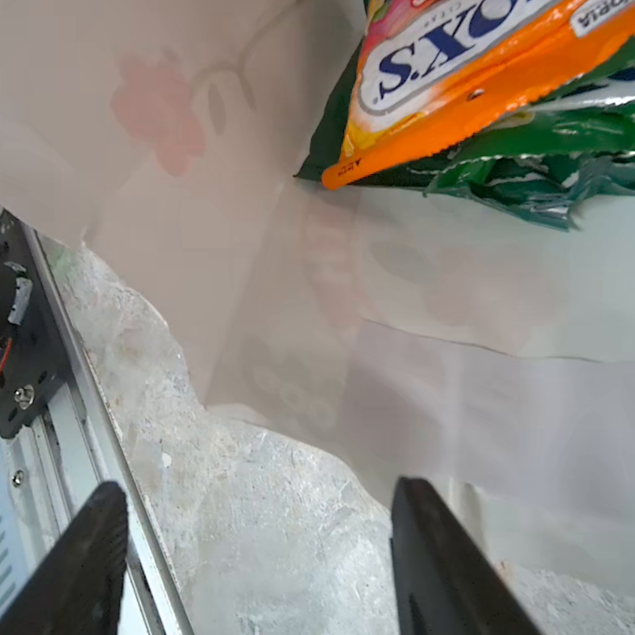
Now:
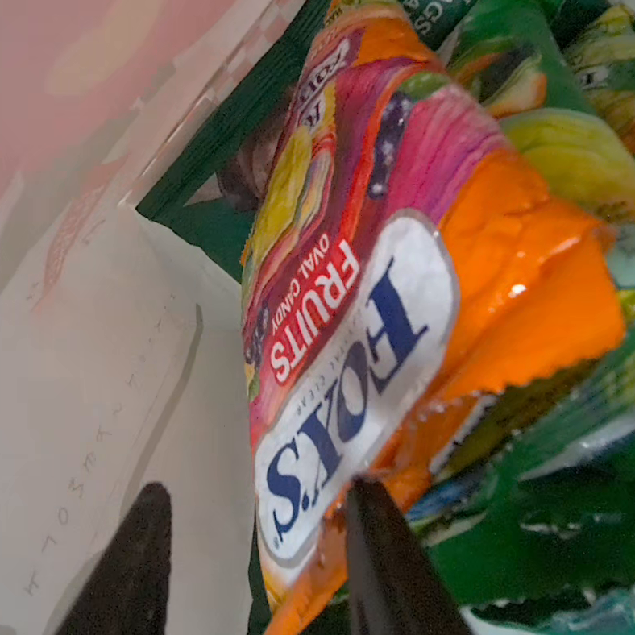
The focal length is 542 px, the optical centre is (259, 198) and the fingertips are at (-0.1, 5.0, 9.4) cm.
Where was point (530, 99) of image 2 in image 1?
out of view
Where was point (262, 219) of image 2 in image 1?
out of view
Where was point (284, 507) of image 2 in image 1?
[393, 79]
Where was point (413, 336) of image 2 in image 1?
out of view
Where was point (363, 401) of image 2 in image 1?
[509, 8]
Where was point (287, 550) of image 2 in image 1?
[383, 104]
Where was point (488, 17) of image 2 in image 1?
out of view
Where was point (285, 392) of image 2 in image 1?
[417, 12]
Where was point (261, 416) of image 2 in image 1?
[382, 30]
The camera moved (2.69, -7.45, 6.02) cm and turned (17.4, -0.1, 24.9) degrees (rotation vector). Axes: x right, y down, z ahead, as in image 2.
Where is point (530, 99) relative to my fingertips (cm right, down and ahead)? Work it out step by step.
In image 1: out of view, so can't triangulate
Estimated depth ~ 14.0 cm
Right of the camera ~ 7.0 cm
Down from the camera ~ -2.4 cm
From the fingertips = (right, down, depth) - fingertips = (7.0, -2.4, 14.0) - (-0.1, 5.0, 9.4) = (7.1, -7.4, 4.6) cm
Between the fingers? no
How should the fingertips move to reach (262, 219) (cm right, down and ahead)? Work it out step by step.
In image 1: out of view, so can't triangulate
Estimated depth ~ 17.8 cm
Right of the camera = (x - centre x) * depth / focal length = (262 - 259) * 17.8 / 542 = 0.1 cm
Down from the camera = (y - centre y) * depth / focal length = (219 - 198) * 17.8 / 542 = 0.7 cm
From the fingertips = (right, down, depth) - fingertips = (0.1, 0.7, 17.8) - (-0.1, 5.0, 9.4) = (0.2, -4.3, 8.4) cm
Between the fingers? no
